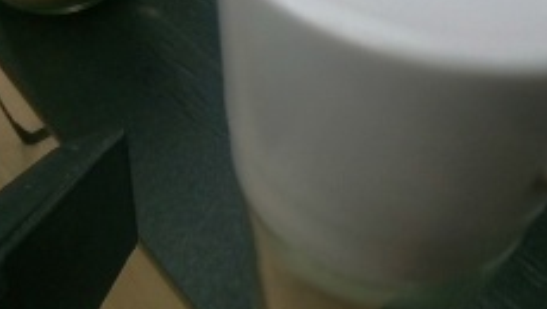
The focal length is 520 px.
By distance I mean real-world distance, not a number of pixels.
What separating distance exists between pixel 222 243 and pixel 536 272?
0.330 ft

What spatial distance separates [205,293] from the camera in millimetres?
158

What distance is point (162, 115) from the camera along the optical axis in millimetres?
200

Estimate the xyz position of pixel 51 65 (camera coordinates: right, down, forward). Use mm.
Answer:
(-91, -37, 219)

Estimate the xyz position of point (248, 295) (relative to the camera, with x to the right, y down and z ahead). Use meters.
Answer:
(-0.007, 0.042, 0.159)

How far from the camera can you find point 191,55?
22.0 cm

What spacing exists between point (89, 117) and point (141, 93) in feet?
0.070

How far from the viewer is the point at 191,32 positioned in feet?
0.752

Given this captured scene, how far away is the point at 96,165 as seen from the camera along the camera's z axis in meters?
0.080

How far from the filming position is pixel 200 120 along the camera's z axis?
19.9cm

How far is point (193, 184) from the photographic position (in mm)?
182

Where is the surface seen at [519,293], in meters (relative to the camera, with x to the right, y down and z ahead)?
(0.076, 0.043, 0.158)

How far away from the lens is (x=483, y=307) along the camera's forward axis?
15.5cm

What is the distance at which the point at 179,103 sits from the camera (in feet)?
0.670
